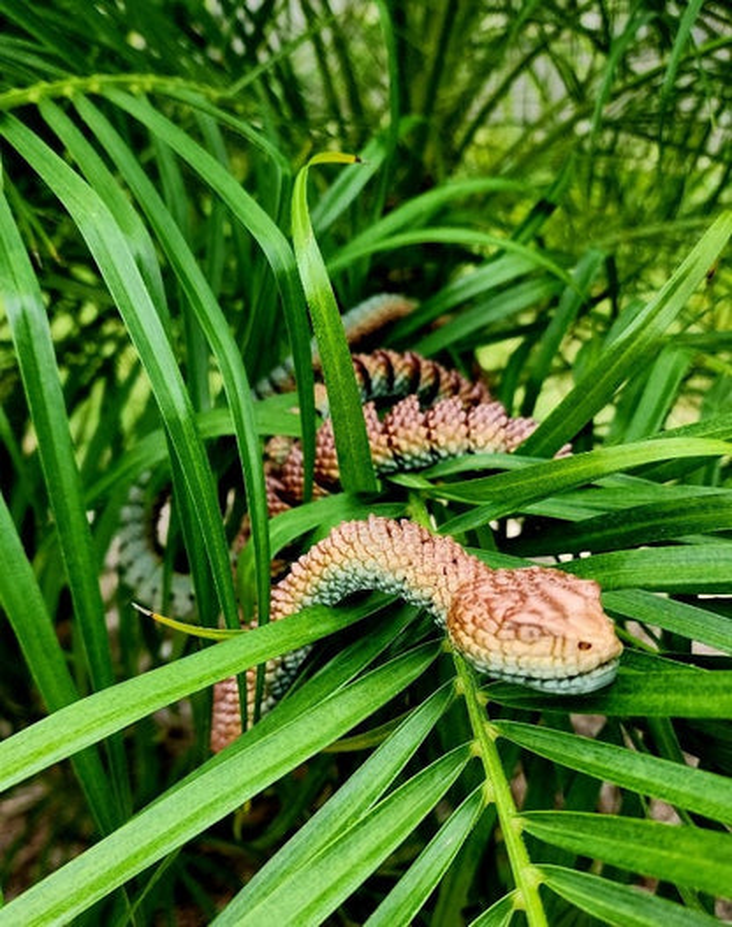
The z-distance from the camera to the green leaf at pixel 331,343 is 16.1 in.
